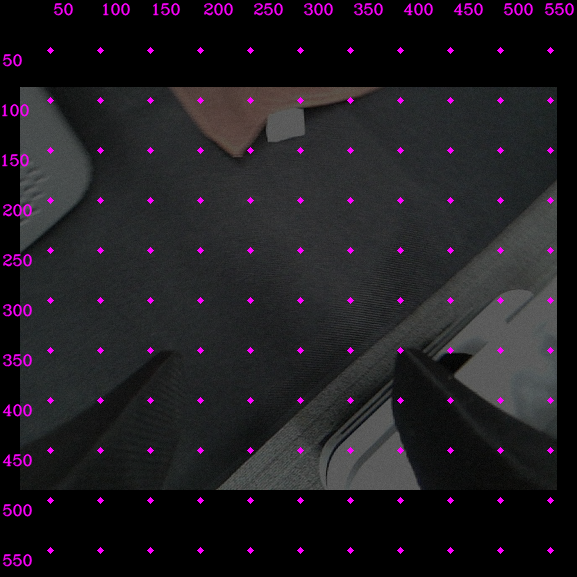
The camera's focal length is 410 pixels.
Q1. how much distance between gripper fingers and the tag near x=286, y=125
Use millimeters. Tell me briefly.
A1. The tag near x=286, y=125 is located 295 mm from the end effector's fingertips.

